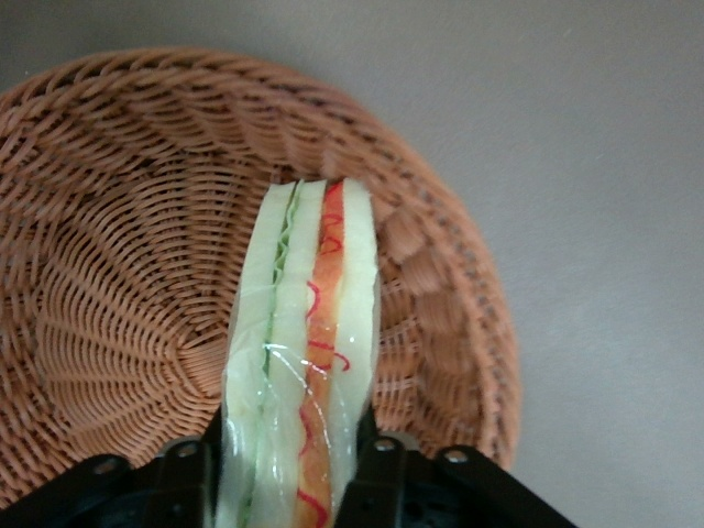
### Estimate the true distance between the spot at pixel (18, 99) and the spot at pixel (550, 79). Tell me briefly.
Between the spot at pixel (18, 99) and the spot at pixel (550, 79), the distance is 23.4cm.

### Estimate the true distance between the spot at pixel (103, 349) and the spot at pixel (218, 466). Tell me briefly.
Between the spot at pixel (103, 349) and the spot at pixel (218, 466), the distance is 13.5cm.

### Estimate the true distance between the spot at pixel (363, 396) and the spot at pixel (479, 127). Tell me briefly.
Between the spot at pixel (363, 396) and the spot at pixel (479, 127), the distance is 14.8cm.

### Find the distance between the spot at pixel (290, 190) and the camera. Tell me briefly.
Seen from the camera, the spot at pixel (290, 190) lies at a depth of 16.9cm.

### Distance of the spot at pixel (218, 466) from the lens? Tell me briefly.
The camera is separated from the spot at pixel (218, 466) by 12.3cm.

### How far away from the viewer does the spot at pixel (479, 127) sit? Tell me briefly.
The distance from the camera to the spot at pixel (479, 127) is 21.2cm.

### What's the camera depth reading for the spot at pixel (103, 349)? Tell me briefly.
The spot at pixel (103, 349) has a depth from the camera of 22.1cm.

